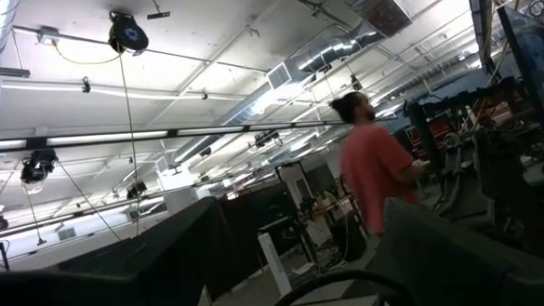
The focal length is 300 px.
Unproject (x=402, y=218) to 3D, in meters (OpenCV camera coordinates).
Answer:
(0.040, 0.020, 0.091)

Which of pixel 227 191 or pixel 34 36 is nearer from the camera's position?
pixel 34 36

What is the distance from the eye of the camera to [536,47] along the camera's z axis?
92.3 centimetres

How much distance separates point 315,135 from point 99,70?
3.543 meters

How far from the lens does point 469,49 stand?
15.195 feet

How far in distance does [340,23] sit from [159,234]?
3.958m

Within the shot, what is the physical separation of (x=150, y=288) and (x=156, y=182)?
5.445m

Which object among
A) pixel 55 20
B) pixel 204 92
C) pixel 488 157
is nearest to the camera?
pixel 488 157

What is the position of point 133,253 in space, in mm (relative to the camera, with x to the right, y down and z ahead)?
(-30, 22, 64)

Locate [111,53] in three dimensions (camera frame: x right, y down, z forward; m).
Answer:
(-1.457, -0.900, 2.727)

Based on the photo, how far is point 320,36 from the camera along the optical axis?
3758 millimetres

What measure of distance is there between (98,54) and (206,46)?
1018 millimetres

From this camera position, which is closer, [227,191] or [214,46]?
[214,46]

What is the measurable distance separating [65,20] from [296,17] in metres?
2.106

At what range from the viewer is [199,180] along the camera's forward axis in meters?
5.278

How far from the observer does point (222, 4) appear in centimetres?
269.2

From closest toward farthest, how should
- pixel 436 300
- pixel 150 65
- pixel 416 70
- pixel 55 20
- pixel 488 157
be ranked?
pixel 436 300 < pixel 488 157 < pixel 55 20 < pixel 150 65 < pixel 416 70

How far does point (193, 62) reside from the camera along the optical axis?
3.323 m

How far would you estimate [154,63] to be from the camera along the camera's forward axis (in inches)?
121.60

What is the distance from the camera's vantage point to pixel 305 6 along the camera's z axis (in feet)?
10.248

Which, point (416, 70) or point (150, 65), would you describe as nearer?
point (150, 65)

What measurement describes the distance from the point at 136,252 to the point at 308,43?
158.09 inches

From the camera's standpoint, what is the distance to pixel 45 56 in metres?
2.479
